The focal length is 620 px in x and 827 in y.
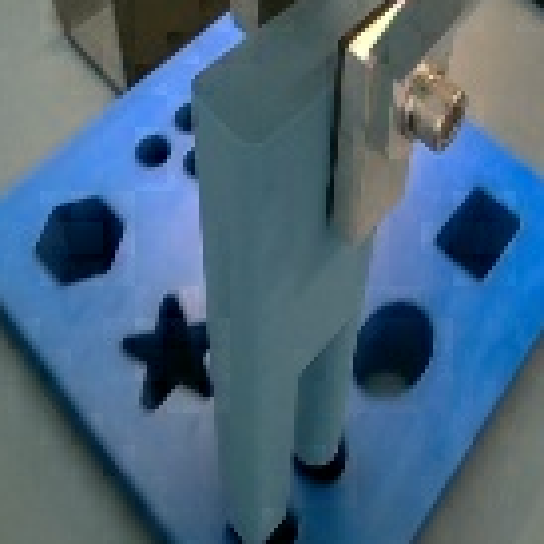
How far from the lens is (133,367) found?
0.891ft

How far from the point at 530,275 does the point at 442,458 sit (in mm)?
89

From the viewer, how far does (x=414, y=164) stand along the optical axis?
0.33 meters

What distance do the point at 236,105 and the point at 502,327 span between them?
201mm

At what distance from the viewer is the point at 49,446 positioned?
30.7 cm

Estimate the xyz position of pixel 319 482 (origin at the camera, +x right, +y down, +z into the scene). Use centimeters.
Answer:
(1.9, 6.3, 24.8)

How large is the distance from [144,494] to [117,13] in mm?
226

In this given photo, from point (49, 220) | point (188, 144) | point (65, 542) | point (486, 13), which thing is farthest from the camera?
point (486, 13)

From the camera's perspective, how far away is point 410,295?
0.29 metres

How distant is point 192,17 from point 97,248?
146 millimetres

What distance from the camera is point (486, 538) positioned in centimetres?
28.8

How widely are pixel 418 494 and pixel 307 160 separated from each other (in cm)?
15.2

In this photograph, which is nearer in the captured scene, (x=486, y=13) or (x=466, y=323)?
(x=466, y=323)

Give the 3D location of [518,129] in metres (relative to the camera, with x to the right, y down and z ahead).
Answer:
(0.164, -0.071, 0.413)

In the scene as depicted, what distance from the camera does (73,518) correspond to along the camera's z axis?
0.954 feet

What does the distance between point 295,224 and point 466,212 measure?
0.21m

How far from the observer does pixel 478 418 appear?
261 millimetres

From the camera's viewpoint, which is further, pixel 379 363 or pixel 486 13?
pixel 486 13

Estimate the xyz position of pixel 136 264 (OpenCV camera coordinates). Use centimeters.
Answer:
(-6.4, -0.3, 29.7)

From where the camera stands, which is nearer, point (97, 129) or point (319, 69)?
point (319, 69)

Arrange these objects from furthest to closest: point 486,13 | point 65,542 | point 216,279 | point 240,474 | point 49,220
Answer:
point 486,13 > point 49,220 > point 65,542 > point 240,474 > point 216,279

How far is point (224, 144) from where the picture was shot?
0.394 ft

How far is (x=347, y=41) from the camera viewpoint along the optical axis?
128 millimetres
